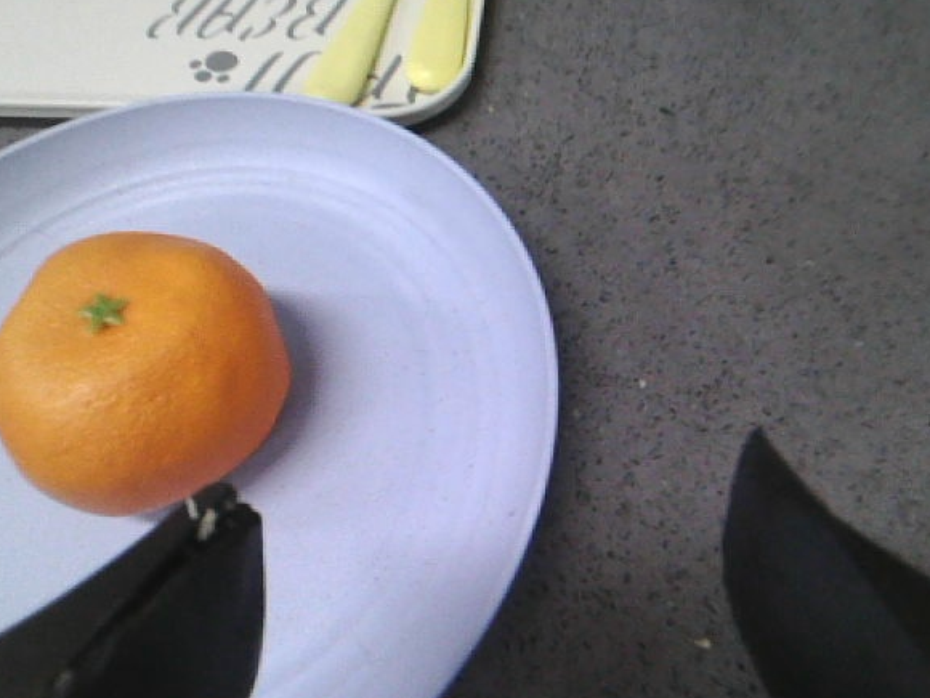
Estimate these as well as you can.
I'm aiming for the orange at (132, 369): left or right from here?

Left

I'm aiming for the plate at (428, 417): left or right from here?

Left

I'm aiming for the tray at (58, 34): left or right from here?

Left

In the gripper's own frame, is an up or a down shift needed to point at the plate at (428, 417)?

Down

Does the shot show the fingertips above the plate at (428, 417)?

No

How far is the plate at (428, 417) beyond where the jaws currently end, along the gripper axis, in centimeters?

11 centimeters

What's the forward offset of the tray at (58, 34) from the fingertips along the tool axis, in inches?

10 inches

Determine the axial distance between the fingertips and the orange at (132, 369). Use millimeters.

66 millimeters

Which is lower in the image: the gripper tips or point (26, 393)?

The gripper tips

